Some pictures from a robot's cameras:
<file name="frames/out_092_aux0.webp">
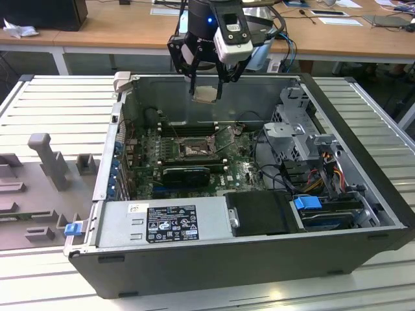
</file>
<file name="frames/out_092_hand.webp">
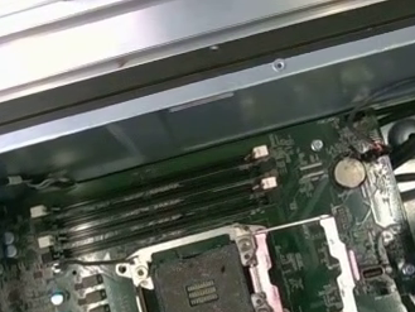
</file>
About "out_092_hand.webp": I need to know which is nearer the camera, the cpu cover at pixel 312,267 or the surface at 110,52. cpu cover at pixel 312,267
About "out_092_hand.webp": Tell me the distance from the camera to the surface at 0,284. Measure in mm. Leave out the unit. 324
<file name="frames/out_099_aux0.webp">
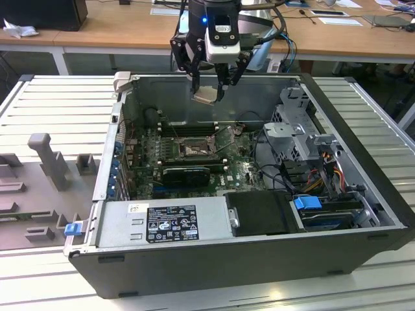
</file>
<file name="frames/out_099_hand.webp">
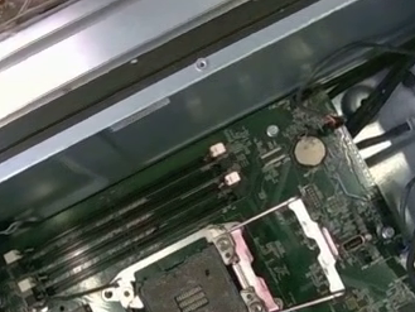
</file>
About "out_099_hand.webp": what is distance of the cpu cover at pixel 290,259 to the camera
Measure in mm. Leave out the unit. 323
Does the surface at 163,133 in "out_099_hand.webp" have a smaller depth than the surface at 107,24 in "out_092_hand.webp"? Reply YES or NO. YES.
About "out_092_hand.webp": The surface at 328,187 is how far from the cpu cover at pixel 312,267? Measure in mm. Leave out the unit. 54
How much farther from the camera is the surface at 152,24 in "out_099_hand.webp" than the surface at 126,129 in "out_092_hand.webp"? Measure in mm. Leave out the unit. 129
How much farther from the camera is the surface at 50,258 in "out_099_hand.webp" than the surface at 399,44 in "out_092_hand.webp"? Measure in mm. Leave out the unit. 132
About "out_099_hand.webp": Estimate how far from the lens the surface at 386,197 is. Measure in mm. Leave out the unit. 342
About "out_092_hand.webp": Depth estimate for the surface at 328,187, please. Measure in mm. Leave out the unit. 331
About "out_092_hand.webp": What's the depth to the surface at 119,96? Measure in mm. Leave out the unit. 192
